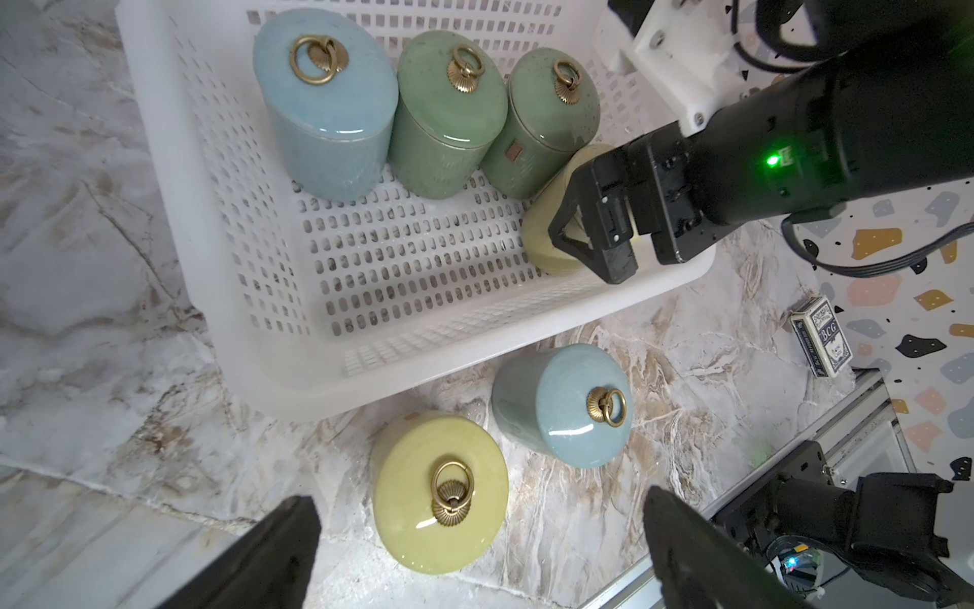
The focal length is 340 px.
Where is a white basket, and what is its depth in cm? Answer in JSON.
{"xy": [356, 299], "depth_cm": 26.9}
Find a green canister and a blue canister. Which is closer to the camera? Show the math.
Green canister: pixel (553, 117), depth ≈ 25.0 cm
Blue canister: pixel (322, 68), depth ≈ 19.0 cm
Comparison: 19.0 < 25.0
Closer to the camera: blue canister
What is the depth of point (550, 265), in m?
0.32
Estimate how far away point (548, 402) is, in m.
0.22
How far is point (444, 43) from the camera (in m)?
0.23
